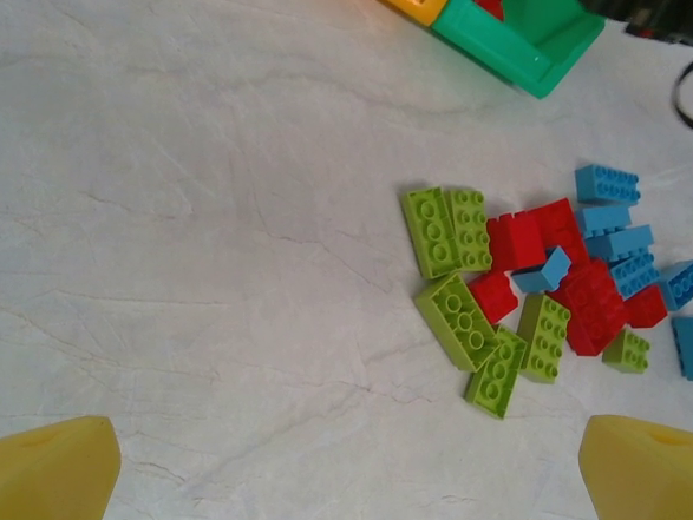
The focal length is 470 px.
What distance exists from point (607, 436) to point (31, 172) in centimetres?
27.5

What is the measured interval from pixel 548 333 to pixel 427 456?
0.449 feet

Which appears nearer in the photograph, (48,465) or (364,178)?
(48,465)

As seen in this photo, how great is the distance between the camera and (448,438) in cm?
32.8

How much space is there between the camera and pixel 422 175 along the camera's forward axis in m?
0.356

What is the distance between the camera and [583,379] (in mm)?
401

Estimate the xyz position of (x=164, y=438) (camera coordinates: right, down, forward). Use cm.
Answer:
(-9.8, 9.6, 24.8)

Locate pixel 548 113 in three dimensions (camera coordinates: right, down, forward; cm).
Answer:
(19.0, -13.8, 43.7)

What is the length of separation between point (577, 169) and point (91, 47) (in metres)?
0.410

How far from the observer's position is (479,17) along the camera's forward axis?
348mm

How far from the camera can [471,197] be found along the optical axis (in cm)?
36.1

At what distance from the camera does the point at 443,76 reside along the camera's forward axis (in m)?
0.383

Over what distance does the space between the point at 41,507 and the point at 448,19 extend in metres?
0.371

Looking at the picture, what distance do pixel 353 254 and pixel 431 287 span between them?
0.061 meters

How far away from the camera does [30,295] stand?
23.1 cm

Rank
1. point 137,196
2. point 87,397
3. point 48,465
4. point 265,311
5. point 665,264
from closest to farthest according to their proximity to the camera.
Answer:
point 48,465 → point 87,397 → point 137,196 → point 265,311 → point 665,264

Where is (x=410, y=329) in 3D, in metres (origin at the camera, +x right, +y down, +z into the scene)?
(0.045, 0.049, 0.328)

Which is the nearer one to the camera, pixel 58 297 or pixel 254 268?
pixel 58 297

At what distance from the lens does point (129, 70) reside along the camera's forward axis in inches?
10.65

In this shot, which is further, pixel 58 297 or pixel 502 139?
pixel 502 139

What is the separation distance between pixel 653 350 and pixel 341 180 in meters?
0.361

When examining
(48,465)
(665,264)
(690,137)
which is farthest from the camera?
(690,137)

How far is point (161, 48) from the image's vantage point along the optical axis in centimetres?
28.1
